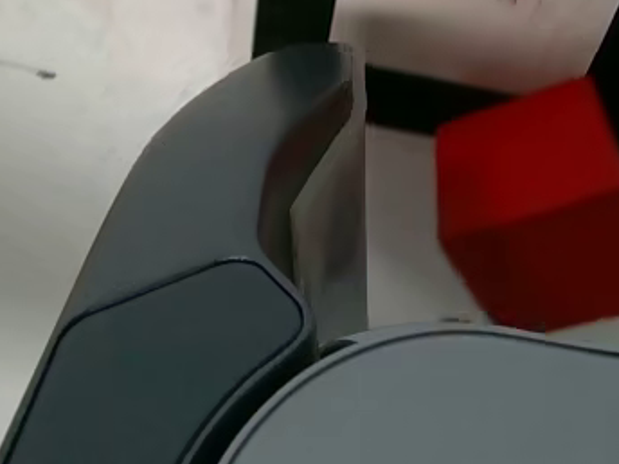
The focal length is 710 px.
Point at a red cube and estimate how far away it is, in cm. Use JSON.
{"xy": [542, 227], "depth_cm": 13.9}
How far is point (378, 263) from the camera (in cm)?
21.7
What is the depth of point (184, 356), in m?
0.067
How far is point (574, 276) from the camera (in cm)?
14.7
